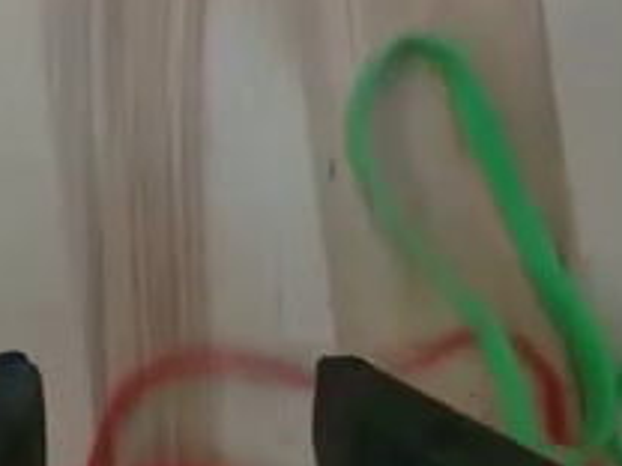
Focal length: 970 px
So how far away from us is the surface at (76, 395) in this picture?
1. 32.8 cm
2. 16.6 cm
3. 65.0 cm
4. 8.4 cm
-> 2.
how far away is the surface at (309, 273) from the camera in this shot
1. 144.8 cm
2. 35.1 cm
3. 17.3 cm
4. 71.3 cm
-> 3.
Let me check the distance from the surface at (309, 273) to the surface at (76, 395).
1. 4.6 cm
2. 9.5 cm
3. 6.6 cm
4. 13.7 cm
-> 1.
